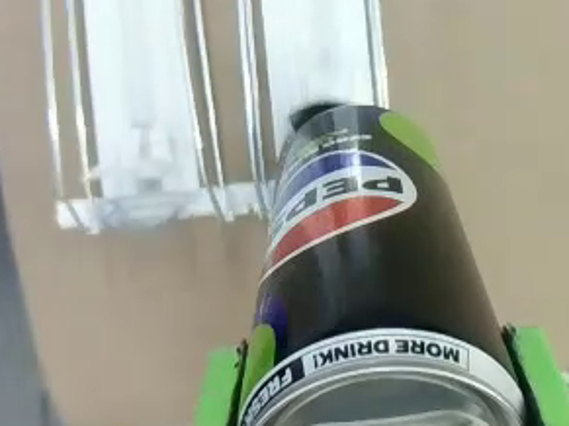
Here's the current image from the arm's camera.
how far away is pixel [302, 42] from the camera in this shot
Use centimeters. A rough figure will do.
About 44cm.
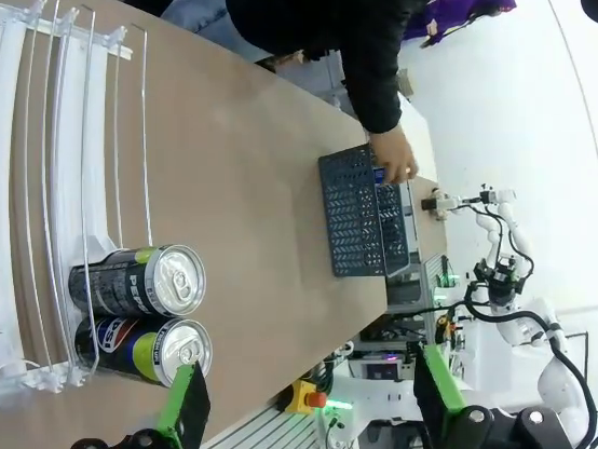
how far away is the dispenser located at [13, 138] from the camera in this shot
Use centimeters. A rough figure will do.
About 30cm.
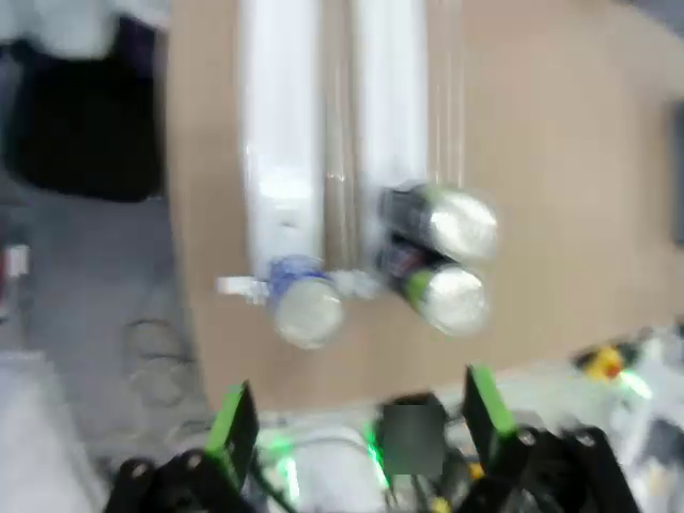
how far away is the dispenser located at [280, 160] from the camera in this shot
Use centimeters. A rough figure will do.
About 37cm.
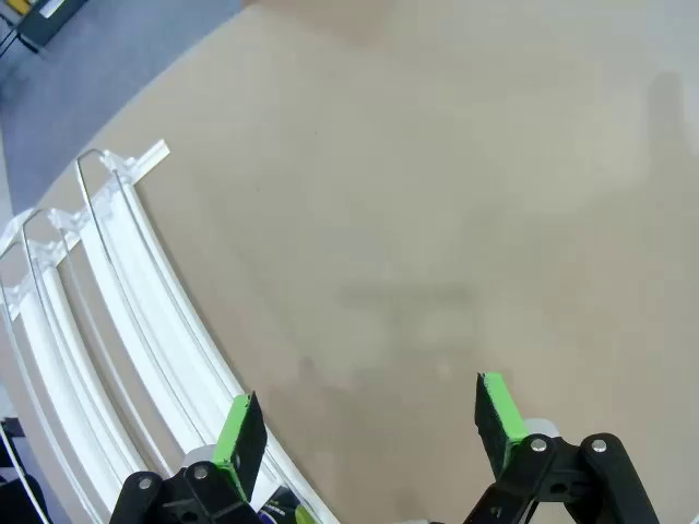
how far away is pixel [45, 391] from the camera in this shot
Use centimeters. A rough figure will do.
About 28cm.
